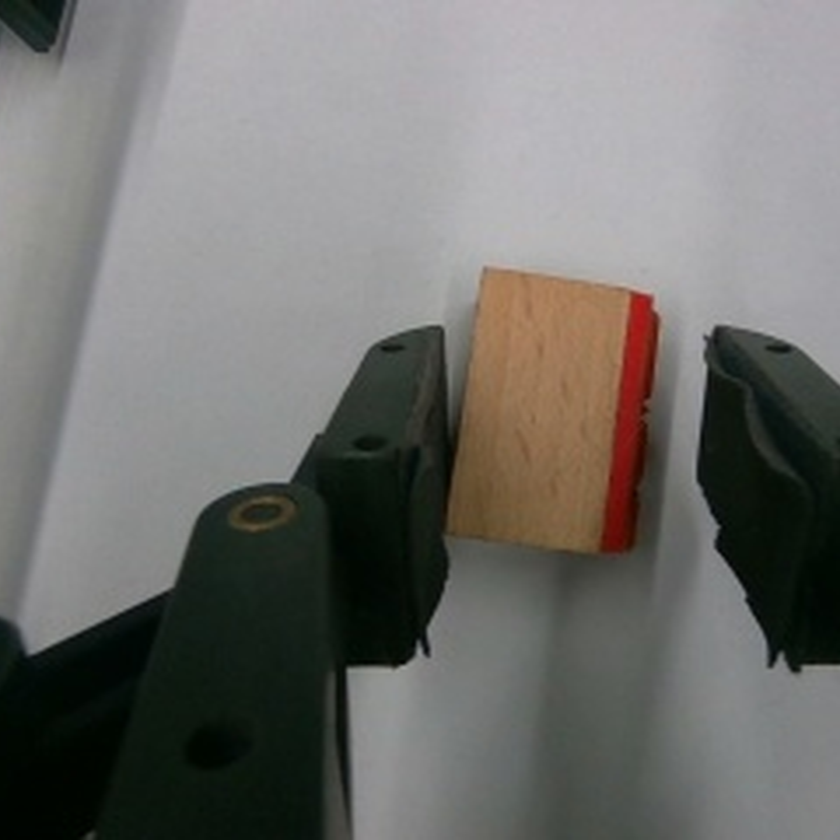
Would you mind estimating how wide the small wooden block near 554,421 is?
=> 0.025 metres.
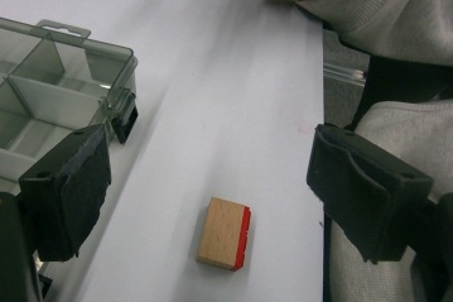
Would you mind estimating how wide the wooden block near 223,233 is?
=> 0.025 metres.
